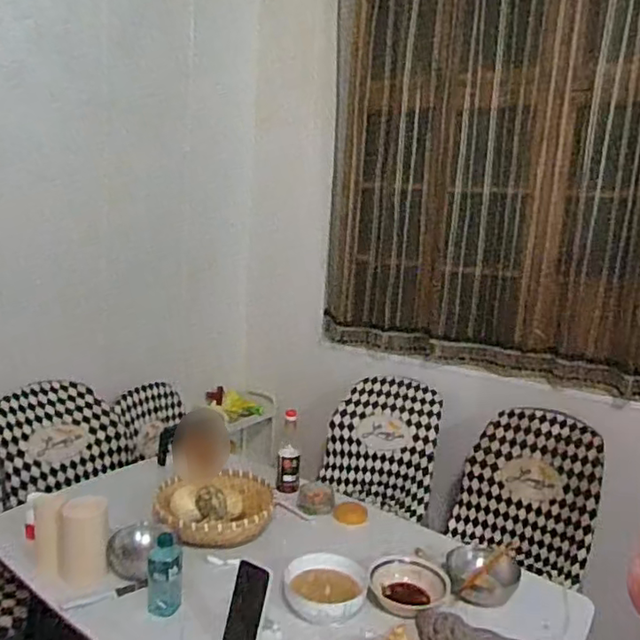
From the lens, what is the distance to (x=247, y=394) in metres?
2.659

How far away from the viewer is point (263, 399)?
2.698m

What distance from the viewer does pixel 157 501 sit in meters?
1.409

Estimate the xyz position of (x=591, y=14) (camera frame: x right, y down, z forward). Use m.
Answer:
(0.893, -1.004, 1.960)

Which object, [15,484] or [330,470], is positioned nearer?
[15,484]

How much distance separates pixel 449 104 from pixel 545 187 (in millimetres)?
477

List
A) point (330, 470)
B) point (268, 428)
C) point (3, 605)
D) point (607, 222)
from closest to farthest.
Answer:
point (3, 605) < point (607, 222) < point (330, 470) < point (268, 428)

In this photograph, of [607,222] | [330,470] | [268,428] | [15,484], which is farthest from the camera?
[268,428]

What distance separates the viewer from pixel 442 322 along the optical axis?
226.7cm

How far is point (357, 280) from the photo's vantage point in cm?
245.1

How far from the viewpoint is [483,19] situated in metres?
2.150

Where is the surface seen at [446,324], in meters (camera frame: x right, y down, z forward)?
(0.480, 0.019, 2.265)

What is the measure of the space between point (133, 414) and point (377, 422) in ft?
2.997

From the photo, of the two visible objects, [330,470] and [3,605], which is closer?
[3,605]

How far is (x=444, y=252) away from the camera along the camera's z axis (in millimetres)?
2256

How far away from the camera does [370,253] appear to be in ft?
7.901

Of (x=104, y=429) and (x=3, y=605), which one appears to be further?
(x=104, y=429)

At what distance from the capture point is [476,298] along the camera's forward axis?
2.251m

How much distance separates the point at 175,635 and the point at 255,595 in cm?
18.5

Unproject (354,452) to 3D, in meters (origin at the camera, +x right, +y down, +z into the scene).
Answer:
(0.130, 0.504, 2.267)

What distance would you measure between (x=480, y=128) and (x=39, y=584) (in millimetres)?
1949

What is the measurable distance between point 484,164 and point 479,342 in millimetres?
658

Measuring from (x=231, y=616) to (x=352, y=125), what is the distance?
1895 millimetres
